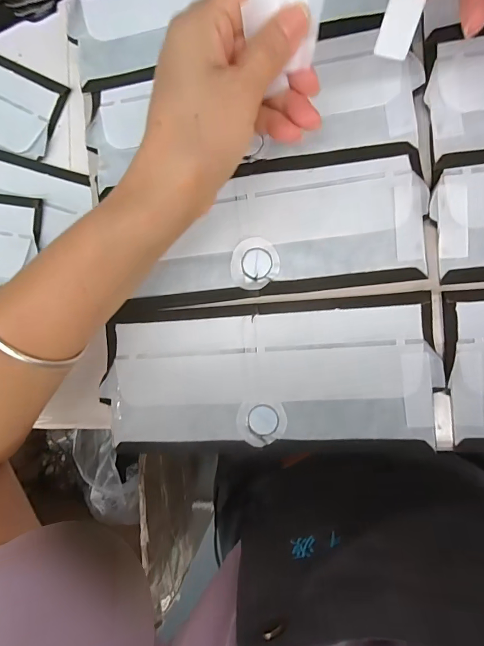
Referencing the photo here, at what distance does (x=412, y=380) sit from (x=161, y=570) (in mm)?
334

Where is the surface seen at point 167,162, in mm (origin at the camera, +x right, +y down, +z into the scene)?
(-35, -76, 174)

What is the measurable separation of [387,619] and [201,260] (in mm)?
241

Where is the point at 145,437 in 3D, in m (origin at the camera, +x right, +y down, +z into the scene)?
(-0.073, 0.087, 0.278)

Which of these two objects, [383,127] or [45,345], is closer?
[45,345]

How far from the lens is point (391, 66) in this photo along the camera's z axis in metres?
0.249

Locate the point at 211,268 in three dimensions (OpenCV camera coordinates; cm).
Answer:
(-2.2, -4.0, 27.1)

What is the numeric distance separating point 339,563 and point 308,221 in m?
0.227

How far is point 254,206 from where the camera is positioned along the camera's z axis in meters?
0.268

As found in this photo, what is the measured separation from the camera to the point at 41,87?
1.054ft

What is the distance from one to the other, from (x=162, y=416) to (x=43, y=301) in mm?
123

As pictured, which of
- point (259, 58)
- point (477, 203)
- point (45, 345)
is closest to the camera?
point (259, 58)

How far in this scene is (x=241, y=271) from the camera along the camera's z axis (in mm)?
268

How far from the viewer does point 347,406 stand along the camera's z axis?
0.253 meters

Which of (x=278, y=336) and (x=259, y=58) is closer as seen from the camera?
(x=259, y=58)

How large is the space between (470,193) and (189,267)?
20.0 centimetres

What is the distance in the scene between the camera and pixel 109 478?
0.514 metres

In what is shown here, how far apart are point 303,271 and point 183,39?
149 mm

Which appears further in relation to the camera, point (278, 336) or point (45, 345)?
point (278, 336)

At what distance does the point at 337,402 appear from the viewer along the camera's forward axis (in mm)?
254

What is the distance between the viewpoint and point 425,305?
0.246 m

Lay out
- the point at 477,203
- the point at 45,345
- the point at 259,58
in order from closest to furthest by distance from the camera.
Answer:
the point at 259,58
the point at 45,345
the point at 477,203

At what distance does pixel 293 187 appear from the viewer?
263mm
